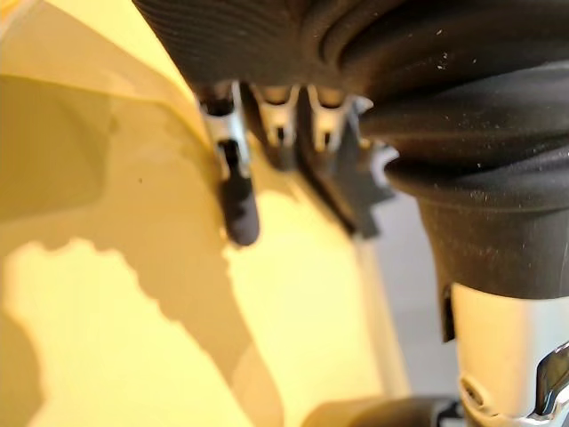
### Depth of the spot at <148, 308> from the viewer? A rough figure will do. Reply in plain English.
Seen from the camera, the spot at <148, 308> lies at a depth of 3 in.

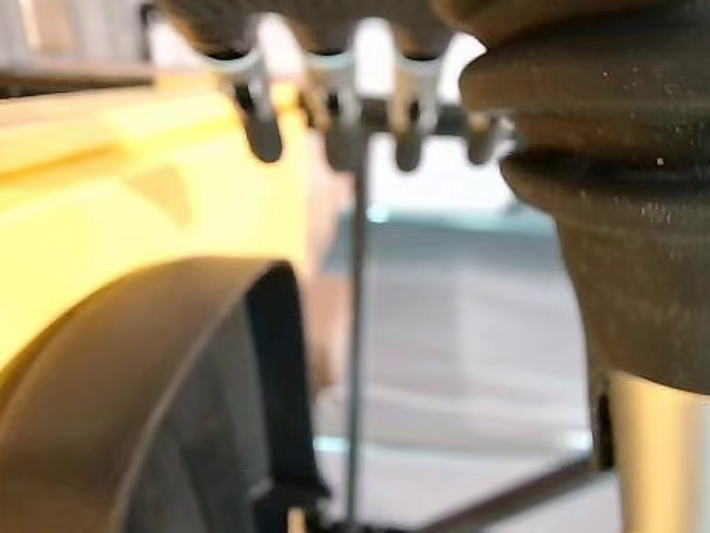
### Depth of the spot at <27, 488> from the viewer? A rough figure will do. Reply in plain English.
Seen from the camera, the spot at <27, 488> lies at a depth of 4 in.

